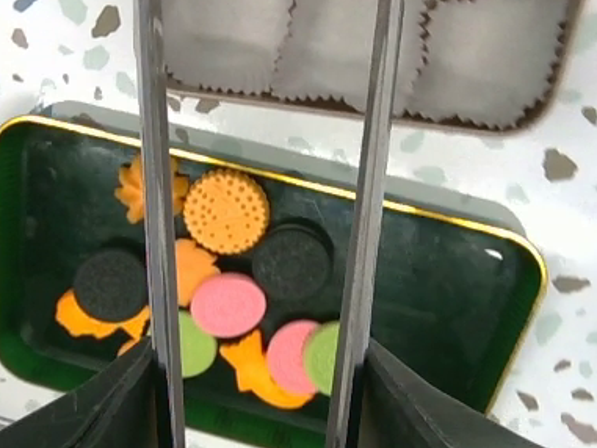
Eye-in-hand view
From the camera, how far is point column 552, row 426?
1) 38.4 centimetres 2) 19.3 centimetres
1
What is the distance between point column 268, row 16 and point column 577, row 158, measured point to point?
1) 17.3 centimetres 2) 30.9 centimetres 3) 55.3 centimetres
1
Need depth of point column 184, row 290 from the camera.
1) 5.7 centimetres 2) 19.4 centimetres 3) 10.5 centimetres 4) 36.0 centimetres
4
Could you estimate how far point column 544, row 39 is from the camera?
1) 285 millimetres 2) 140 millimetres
1
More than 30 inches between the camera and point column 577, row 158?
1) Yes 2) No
2
